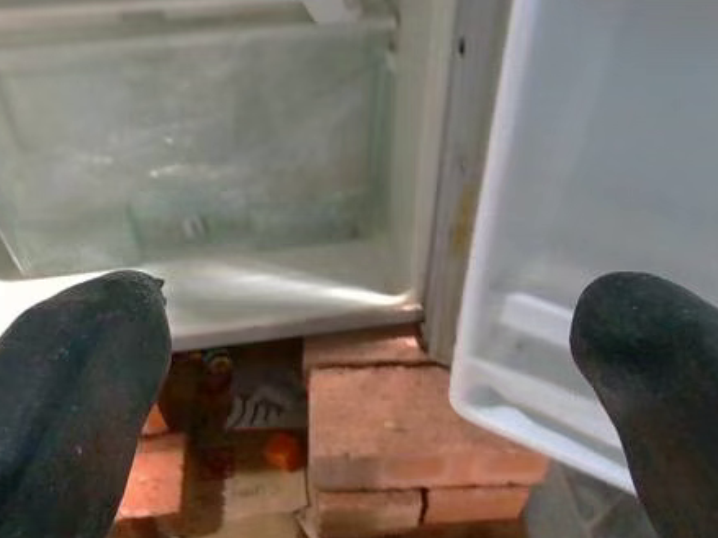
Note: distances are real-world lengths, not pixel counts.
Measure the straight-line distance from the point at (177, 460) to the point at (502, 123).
They're about 52.3 cm apart.
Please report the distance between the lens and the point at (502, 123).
Around 32.5 cm.
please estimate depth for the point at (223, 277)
Approximately 62.0 cm.
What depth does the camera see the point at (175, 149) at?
55.5 cm.
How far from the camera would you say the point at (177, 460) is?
Approximately 68.6 cm.
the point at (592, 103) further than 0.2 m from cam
yes
